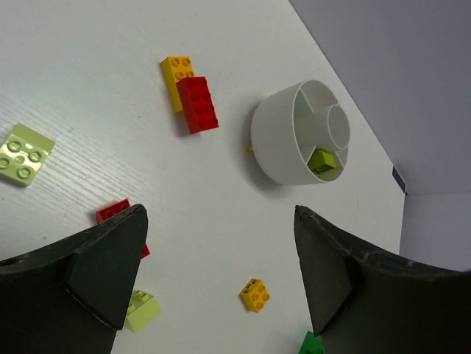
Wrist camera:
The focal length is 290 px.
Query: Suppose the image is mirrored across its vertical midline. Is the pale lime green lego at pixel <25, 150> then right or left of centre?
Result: Right.
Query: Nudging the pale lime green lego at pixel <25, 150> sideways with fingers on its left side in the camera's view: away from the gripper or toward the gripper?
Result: Toward the gripper.
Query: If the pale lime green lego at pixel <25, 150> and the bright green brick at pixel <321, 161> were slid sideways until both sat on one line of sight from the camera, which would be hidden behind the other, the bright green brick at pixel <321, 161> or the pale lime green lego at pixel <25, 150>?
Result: The bright green brick.
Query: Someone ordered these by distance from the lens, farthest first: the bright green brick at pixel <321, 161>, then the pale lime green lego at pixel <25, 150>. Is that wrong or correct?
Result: Correct.
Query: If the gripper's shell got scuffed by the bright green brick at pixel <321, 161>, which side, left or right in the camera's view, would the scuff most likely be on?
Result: Right.
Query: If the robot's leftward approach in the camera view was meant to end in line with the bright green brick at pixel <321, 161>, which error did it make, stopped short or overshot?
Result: Overshot.
